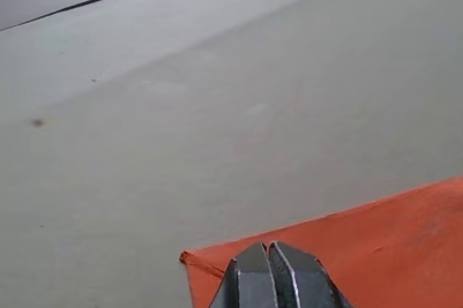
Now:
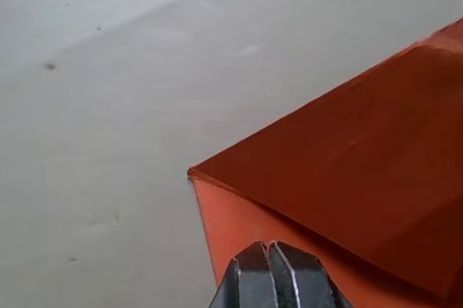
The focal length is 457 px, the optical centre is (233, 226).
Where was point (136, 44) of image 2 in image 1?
[133, 99]
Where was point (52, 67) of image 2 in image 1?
[39, 123]
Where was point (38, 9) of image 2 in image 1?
[30, 57]
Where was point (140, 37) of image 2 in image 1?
[137, 91]
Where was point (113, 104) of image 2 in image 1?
[103, 169]
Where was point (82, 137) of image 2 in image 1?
[65, 209]
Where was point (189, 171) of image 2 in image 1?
[183, 255]
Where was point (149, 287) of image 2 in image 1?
out of view
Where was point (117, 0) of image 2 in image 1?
[115, 49]
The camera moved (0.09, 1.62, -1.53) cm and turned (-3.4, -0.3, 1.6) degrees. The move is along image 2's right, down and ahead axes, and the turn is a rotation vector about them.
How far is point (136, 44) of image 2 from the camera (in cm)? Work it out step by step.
Same point in image 1: (133, 99)
Lens distortion: small
With the camera's turn undone = (133, 99) rotated by (3.4, 0.3, -1.6) degrees = (130, 72)
Parallax in y = 72 − 44 = 28 px
Pixels from centre = 72 − 226 = -154 px
Depth = (focal length × move down − pixels from centre × move ahead) ÷ parallax = (457 × 1.62 − (-154) × (-1.53)) ÷ 28 = (740.34 − 235.62) ÷ 28 = 504.72 ÷ 28 = 18.0 cm
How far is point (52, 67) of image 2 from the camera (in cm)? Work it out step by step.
Same point in image 1: (39, 123)
Lens distortion: small
With the camera's turn undone = (39, 123) rotated by (3.4, 0.3, -1.6) degrees = (36, 100)
Parallax in y = 100 − 67 = 33 px
Pixels from centre = 100 − 226 = -126 px
Depth = (focal length × move down − pixels from centre × move ahead) ÷ parallax = (457 × 1.62 − (-126) × (-1.53)) ÷ 33 = (740.34 − 192.78) ÷ 33 = 547.56 ÷ 33 = 16.6 cm
